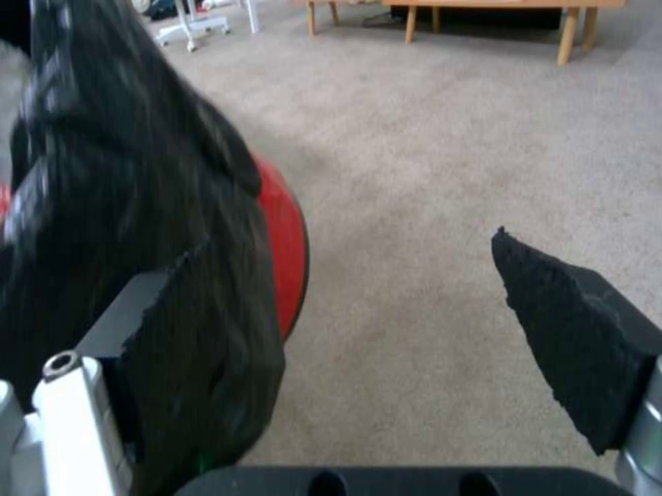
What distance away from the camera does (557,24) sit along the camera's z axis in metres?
1.434

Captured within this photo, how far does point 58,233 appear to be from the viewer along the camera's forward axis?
114mm

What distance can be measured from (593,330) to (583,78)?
1.308 meters

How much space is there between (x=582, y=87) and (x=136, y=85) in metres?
1.271

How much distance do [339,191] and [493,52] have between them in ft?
3.039

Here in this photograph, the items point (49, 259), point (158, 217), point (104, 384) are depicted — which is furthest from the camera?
point (158, 217)

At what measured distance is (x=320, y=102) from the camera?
132.5cm

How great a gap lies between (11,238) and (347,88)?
4.457 feet

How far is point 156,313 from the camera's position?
0.269ft

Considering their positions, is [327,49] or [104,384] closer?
[104,384]

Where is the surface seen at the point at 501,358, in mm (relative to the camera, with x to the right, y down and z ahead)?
(257, 124, 502)

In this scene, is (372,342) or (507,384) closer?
(507,384)

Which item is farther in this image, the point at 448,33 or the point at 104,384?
the point at 448,33

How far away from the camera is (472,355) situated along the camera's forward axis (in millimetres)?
514

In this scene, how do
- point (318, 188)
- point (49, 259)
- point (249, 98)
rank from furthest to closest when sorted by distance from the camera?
point (249, 98)
point (318, 188)
point (49, 259)

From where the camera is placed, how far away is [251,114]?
1.371 m

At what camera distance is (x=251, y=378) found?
0.560 ft

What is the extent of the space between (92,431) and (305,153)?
1.031 m

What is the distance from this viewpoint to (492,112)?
1.013m

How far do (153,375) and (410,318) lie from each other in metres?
0.537

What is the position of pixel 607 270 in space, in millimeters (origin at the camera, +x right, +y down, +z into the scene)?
(474, 28, 569)

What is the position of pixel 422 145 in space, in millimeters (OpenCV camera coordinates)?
(263, -223, 959)

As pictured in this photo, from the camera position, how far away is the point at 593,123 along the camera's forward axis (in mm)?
880
